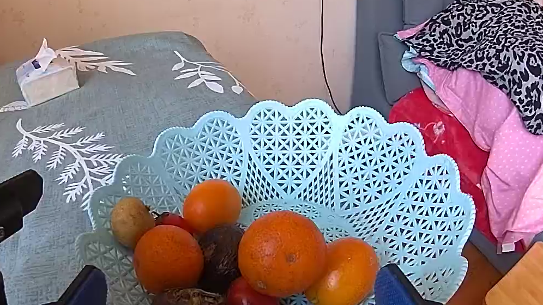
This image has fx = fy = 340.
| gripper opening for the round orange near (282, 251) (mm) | 38 |
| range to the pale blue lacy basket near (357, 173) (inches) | 9.1 |
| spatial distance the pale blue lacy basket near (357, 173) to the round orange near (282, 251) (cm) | 12.3 |
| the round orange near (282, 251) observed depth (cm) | 13.5 |
